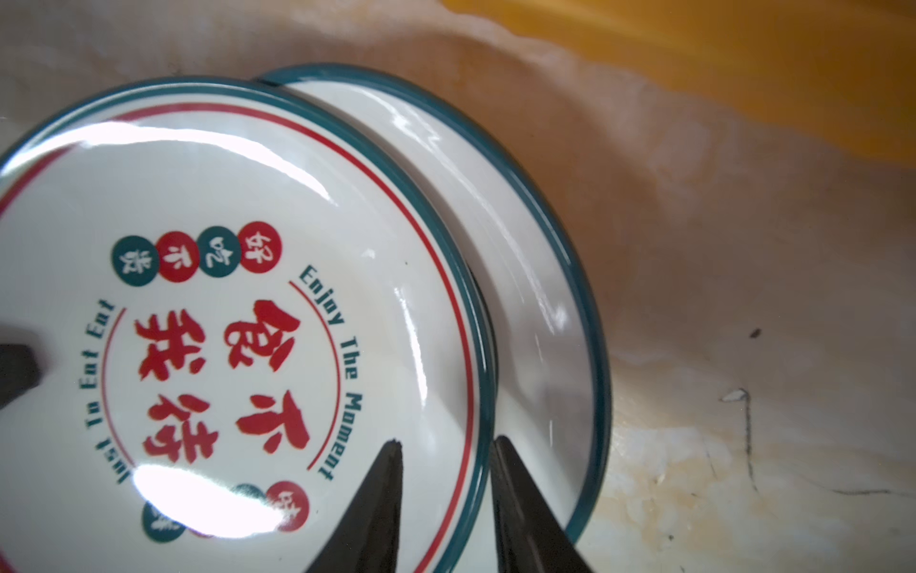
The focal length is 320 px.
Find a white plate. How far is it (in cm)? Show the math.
Location: (488, 185)
Opposite edges: (354, 67), (608, 449)
Size in the image = √((608 - 354)² + (449 - 67)²) = 459 px
True size ≈ 12.6 cm
Depth = focal length × true size / size in the image = 320 × 12.6 / 459 = 8.8 cm
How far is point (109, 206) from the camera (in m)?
0.12
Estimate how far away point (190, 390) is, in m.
0.13
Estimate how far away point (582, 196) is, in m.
0.11
